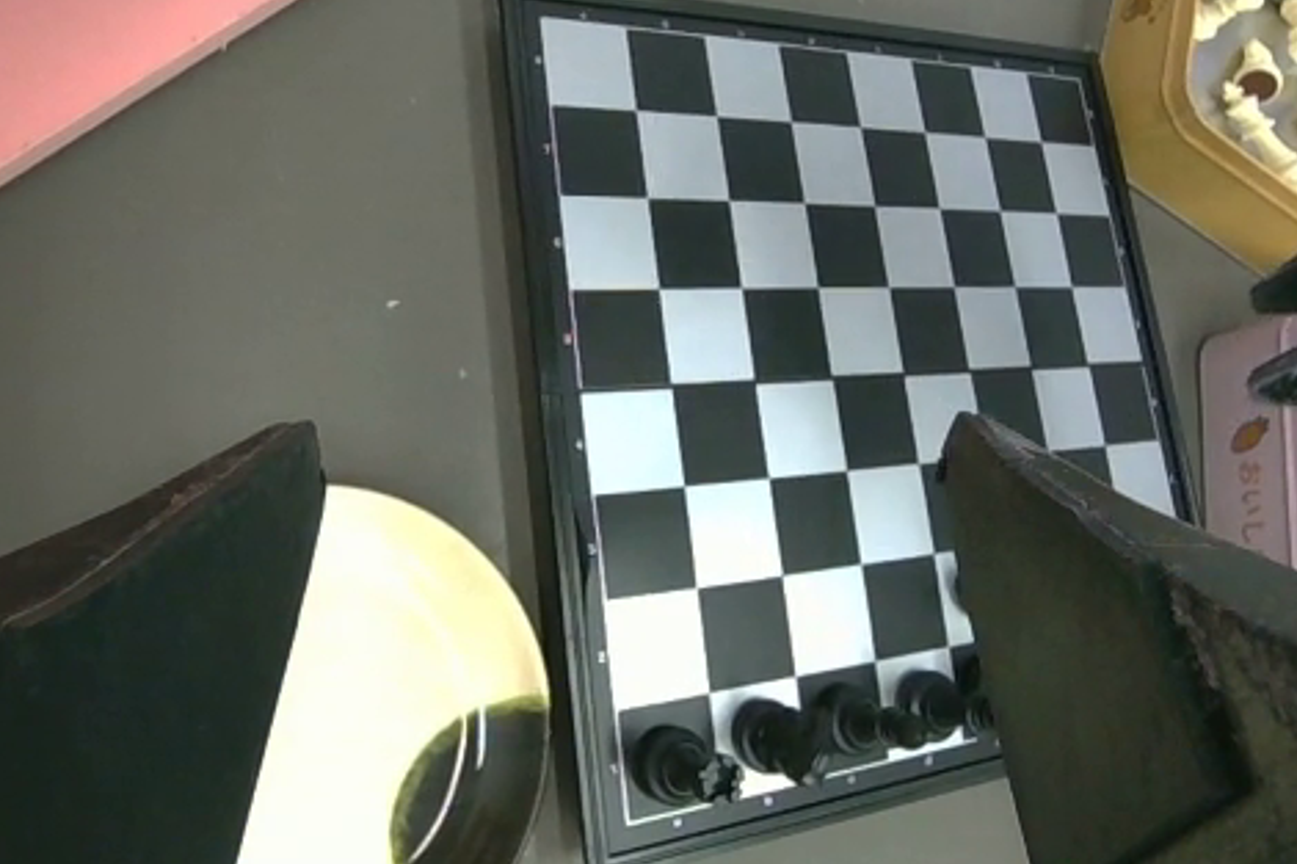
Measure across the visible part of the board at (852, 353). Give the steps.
Physical size ≈ 31.1 cm
Opposite edges: (818, 21), (899, 798)
Size in the image = √((899 - 818)² + (798 - 21)²) = 781 px
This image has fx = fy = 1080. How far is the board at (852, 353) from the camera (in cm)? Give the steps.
Depth = focal length × physical size / size in the image = 1080 × 31.1 / 781 = 43.0 cm
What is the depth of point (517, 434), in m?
0.38
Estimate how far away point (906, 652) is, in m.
0.41
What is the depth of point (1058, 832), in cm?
10.9
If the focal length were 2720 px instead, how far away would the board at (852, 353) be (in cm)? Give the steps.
Depth = focal length × physical size / size in the image = 2720 × 31.1 / 781 = 108.3 cm
